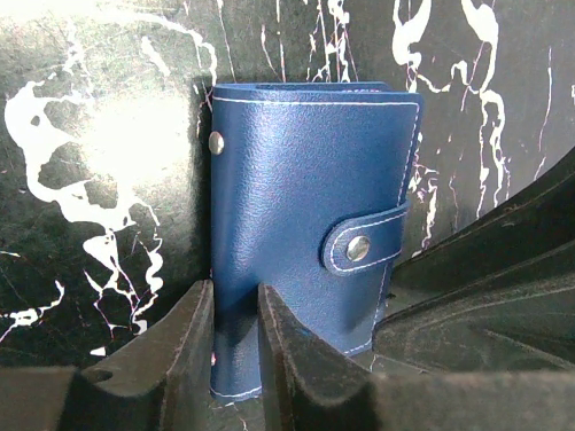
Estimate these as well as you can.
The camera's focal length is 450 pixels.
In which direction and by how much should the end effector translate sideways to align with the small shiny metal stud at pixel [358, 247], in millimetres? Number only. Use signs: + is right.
+42
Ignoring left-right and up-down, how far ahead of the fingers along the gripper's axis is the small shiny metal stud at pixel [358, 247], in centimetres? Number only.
1.4
